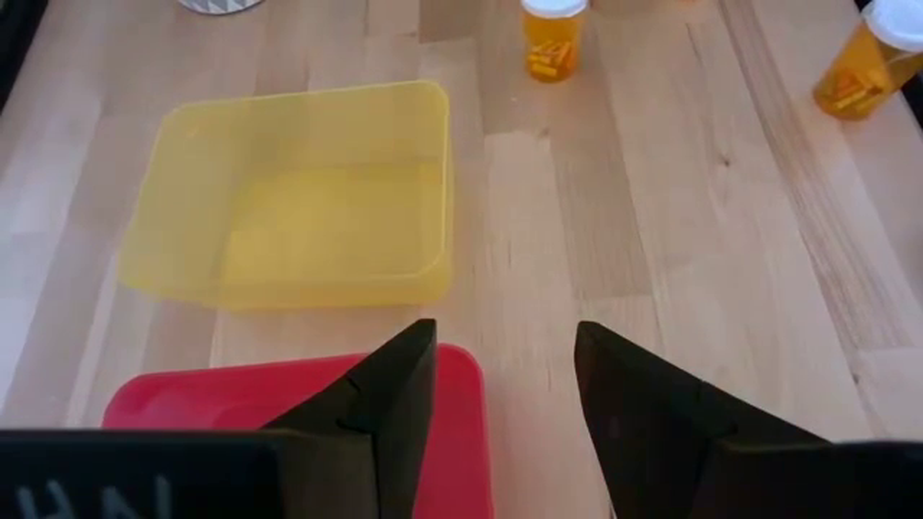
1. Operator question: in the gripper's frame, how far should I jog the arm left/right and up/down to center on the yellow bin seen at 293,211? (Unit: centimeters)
left 13.4, down 2.3
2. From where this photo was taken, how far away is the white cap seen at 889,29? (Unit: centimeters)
25.4
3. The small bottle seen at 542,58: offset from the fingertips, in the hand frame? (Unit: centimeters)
right 4.4, up 8.0, forward 26.9
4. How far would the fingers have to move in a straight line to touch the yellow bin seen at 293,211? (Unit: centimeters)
26.6
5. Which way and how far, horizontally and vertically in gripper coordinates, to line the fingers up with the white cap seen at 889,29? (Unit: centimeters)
right 22.1, up 9.0
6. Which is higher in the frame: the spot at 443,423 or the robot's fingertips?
the robot's fingertips
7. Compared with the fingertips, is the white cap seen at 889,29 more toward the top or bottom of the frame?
top
